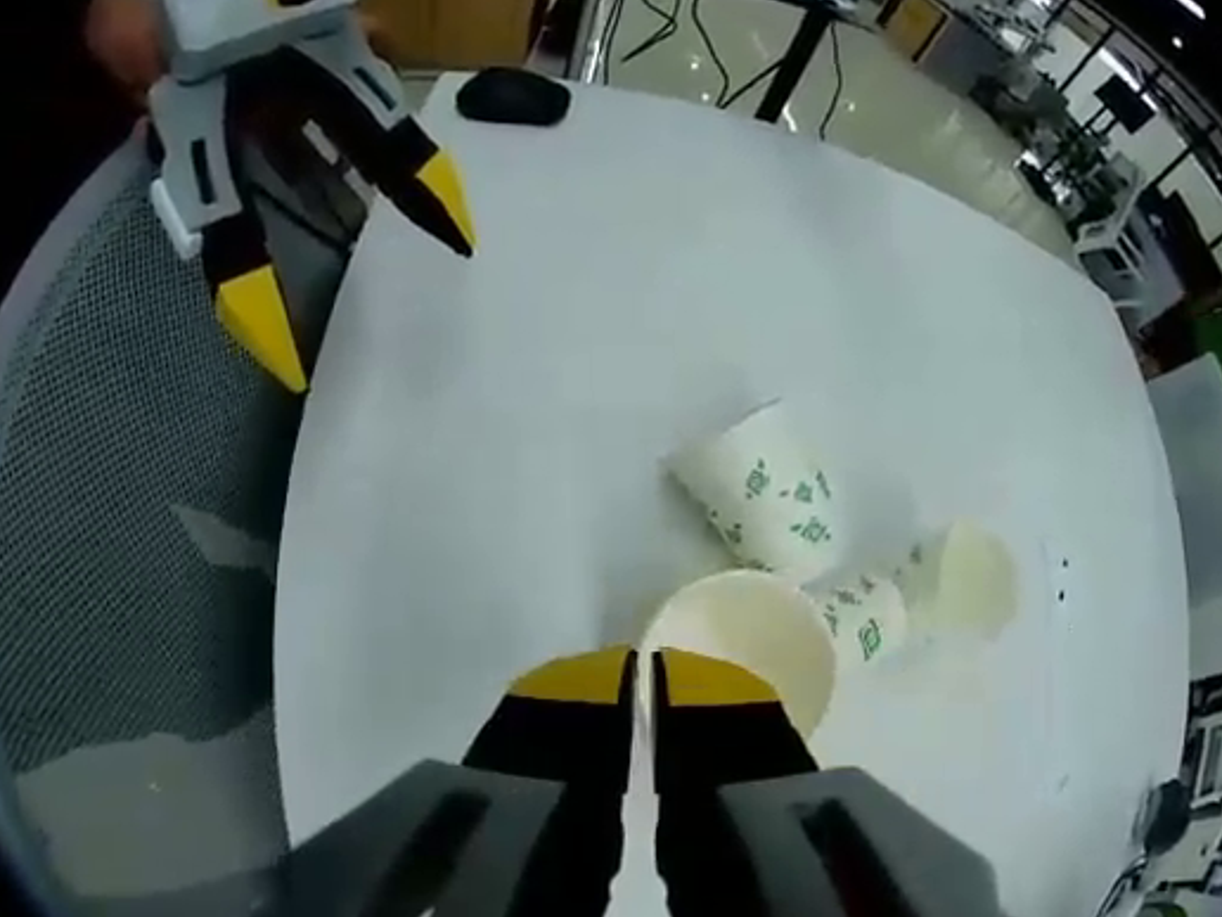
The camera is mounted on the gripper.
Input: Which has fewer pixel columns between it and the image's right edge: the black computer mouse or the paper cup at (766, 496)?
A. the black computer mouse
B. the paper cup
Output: B. the paper cup
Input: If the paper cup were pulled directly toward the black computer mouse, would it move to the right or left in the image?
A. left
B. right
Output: A. left
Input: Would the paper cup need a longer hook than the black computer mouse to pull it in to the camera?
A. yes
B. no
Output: B. no
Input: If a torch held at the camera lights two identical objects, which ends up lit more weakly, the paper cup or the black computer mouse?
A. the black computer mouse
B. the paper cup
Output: A. the black computer mouse
